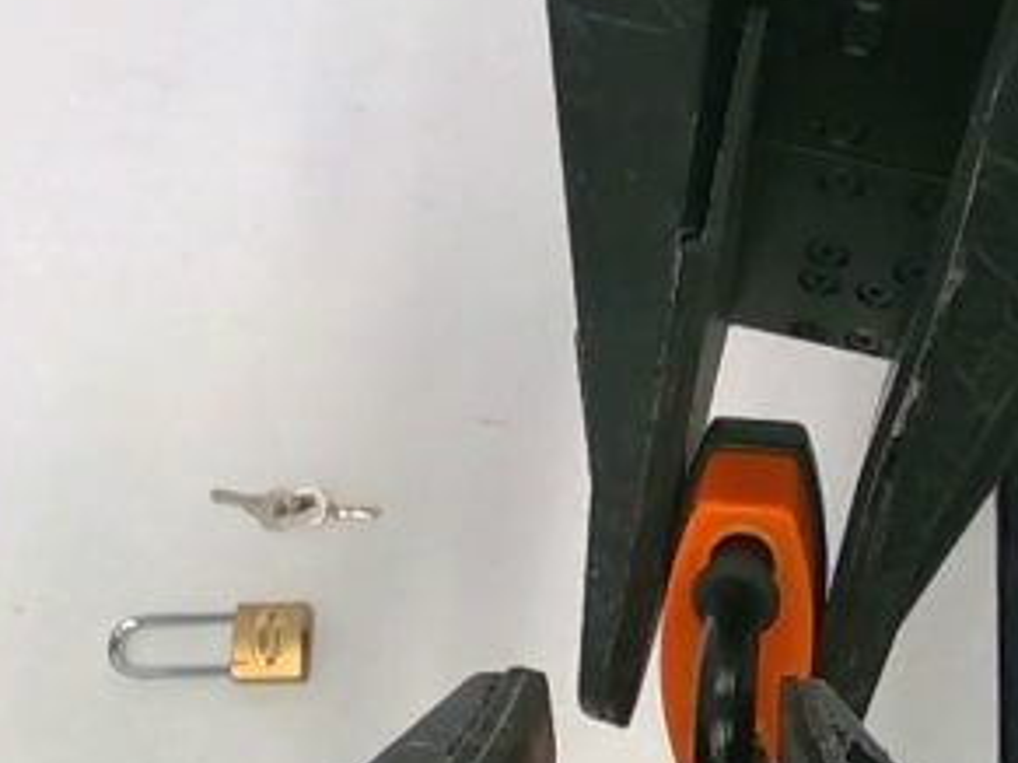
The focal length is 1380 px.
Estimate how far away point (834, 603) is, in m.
0.205
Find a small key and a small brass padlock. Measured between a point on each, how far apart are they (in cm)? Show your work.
Small key: at (309, 505), depth ≈ 54.8 cm
Small brass padlock: at (271, 652), depth ≈ 51.6 cm
Offset across the image ≈ 5.7 cm
Depth offset = 54.8 - 51.6 = 3.2 cm
Straight-line distance = √(offset across the image² + depth offset²) = √(5.7² + 3.2²) = 6.5 cm
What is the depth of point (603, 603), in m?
0.205
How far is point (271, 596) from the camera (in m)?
0.534
